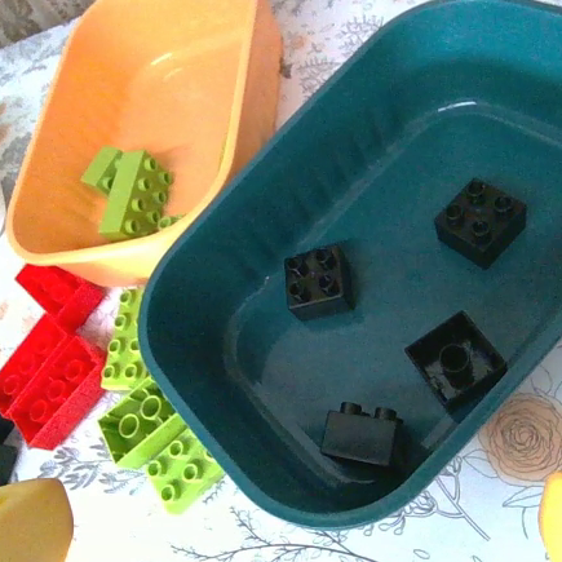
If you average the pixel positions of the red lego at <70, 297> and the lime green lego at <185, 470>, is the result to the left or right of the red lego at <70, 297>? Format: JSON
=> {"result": "right"}
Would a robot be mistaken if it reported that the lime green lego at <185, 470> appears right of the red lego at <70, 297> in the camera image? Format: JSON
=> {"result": "no"}
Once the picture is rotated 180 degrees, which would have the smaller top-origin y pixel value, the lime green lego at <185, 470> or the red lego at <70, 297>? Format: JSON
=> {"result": "the lime green lego"}
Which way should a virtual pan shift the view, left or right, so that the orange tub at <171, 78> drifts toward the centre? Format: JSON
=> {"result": "left"}
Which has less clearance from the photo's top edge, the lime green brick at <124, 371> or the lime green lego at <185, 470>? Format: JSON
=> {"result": "the lime green brick"}
